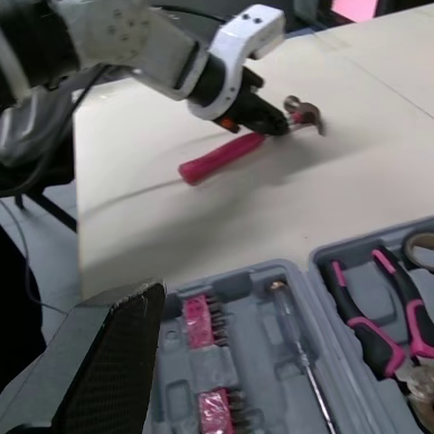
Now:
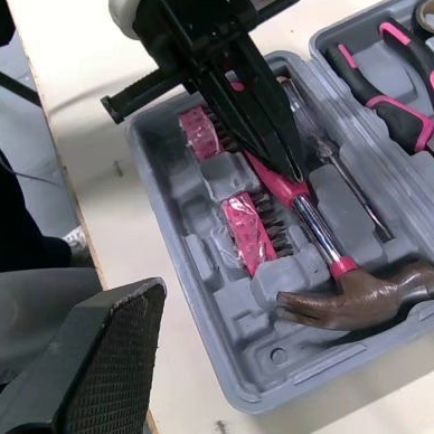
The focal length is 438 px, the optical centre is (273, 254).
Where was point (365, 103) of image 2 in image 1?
[346, 321]
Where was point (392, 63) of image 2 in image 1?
[378, 285]
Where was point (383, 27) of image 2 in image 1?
[374, 253]
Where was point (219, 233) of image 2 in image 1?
[190, 425]
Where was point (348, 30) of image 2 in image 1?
[343, 251]
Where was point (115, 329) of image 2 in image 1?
on the gripper
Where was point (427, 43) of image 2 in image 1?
[410, 274]
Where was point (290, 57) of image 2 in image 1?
[289, 267]
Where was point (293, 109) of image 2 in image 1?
[283, 313]
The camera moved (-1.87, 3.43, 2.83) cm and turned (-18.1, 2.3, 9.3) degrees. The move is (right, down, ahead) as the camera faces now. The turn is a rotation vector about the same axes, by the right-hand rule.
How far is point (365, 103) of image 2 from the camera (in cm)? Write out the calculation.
Same point in image 1: (346, 321)
Lens distortion: small
Without the rotation = (346, 321) rotated by (18.1, -2.3, -9.3) degrees = (327, 171)
Disparity in y = 171 - 103 = 68 px
Pixels from centre = 171 - 254 = -83 px
Depth = (focal length * move down - pixels from centre * move ahead) / disparity = (438 * 3.43 - (-83) * 2.83) / 68 = (1502.34 - (-234.89)) / 68 = 1737.23 / 68 = 25.5 cm
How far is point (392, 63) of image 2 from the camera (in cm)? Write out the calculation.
Same point in image 1: (378, 285)
Lens distortion: small
Without the rotation = (378, 285) rotated by (18.1, -2.3, -9.3) degrees = (355, 129)
Disparity in y = 129 - 63 = 66 px
Pixels from centre = 129 - 254 = -125 px
Depth = (focal length * move down - pixels from centre * move ahead) / disparity = (438 * 3.43 - (-125) * 2.83) / 66 = (1502.34 - (-353.75)) / 66 = 1856.09 / 66 = 28.1 cm
